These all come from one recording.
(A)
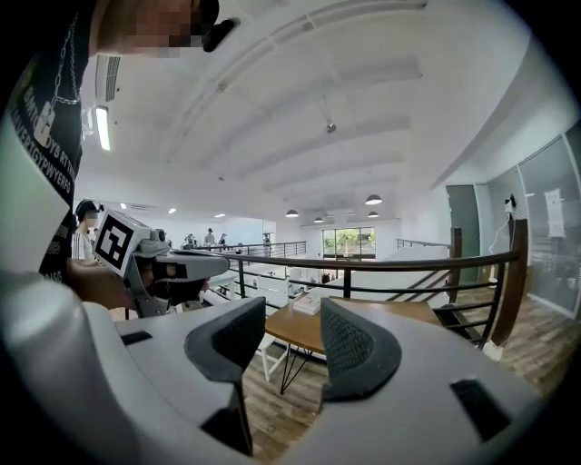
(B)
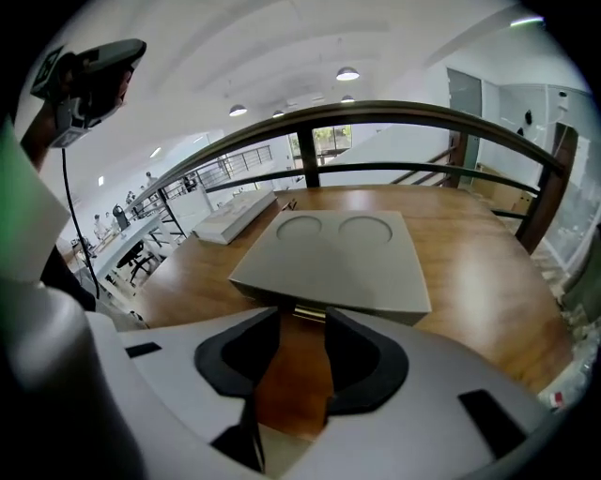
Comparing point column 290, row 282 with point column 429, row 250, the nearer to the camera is point column 290, row 282.
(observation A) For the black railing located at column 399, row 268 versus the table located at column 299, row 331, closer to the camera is the table.
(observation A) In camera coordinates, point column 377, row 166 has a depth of 13.6 feet.
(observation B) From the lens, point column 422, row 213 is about 0.9 feet away.
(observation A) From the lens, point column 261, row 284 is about 4.6 feet away.
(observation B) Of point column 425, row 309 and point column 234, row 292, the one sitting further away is point column 234, row 292.
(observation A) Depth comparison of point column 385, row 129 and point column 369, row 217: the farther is point column 369, row 217.
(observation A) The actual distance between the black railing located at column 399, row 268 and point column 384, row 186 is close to 20.1 feet.
